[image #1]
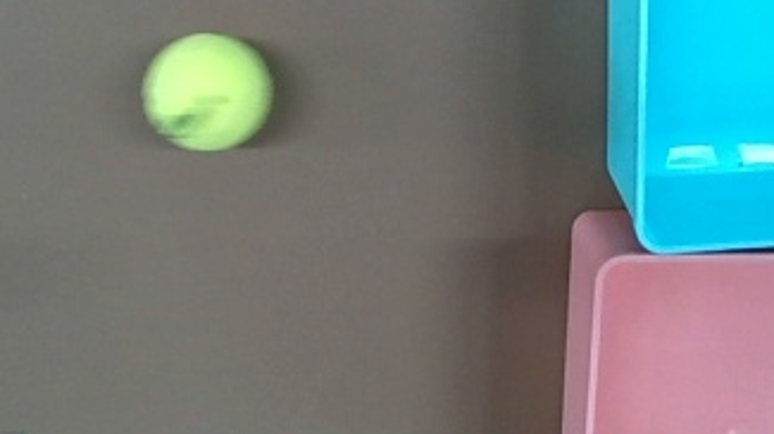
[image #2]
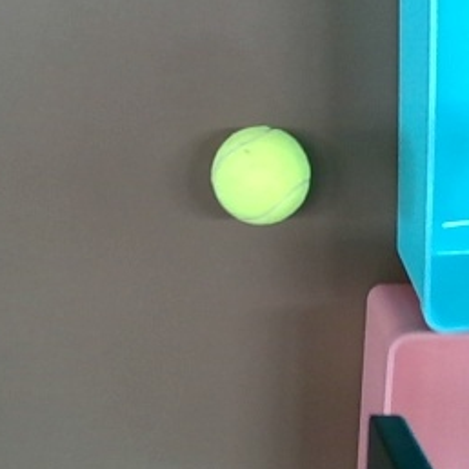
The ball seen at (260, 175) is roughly 6.6 centimeters across.
